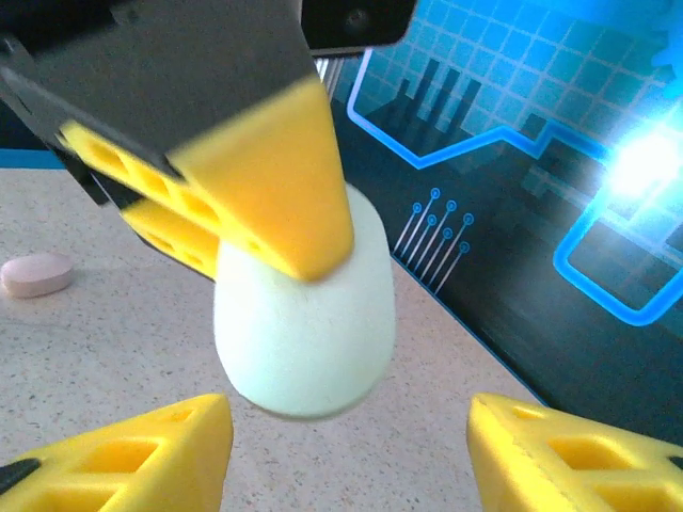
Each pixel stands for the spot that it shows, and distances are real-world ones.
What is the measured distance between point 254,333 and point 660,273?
51.6 centimetres

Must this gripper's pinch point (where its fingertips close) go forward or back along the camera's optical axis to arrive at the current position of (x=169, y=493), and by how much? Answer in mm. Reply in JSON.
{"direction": "back", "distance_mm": 30}

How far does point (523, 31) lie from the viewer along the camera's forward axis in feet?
1.762

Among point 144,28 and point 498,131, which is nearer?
point 144,28

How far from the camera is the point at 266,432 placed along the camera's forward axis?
0.379 metres

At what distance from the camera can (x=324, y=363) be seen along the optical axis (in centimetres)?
8.7

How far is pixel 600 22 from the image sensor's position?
47.0cm

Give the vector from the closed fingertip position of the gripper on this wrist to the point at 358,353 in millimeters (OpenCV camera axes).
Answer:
(2, -15, -4)

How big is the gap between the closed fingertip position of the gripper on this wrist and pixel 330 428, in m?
0.337

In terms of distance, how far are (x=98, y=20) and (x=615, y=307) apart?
56.0 cm

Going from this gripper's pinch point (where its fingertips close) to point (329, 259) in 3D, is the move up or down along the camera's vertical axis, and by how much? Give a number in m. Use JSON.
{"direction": "up", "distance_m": 0.035}

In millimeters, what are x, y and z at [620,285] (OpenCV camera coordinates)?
(324, 29, 483)

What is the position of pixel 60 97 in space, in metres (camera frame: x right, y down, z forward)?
(-0.050, -0.029, 0.073)

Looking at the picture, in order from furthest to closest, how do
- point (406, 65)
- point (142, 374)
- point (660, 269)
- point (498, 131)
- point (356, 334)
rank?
point (406, 65)
point (498, 131)
point (660, 269)
point (142, 374)
point (356, 334)

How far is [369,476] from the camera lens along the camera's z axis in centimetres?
37.8

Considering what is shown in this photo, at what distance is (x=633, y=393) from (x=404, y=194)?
427 mm

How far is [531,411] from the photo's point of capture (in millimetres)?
79

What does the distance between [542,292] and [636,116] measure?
231 millimetres

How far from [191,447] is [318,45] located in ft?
0.438

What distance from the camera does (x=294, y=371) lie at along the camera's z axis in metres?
0.086

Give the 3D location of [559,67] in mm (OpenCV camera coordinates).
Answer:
(267, -237, 509)

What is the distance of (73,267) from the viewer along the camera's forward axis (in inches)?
17.10

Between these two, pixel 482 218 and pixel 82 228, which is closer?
pixel 82 228

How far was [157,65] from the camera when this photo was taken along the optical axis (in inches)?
2.97

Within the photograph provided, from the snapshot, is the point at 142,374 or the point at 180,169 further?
the point at 142,374

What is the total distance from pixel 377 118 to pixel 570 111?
1.103 feet

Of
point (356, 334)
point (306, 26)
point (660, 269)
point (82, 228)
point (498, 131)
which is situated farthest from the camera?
point (498, 131)
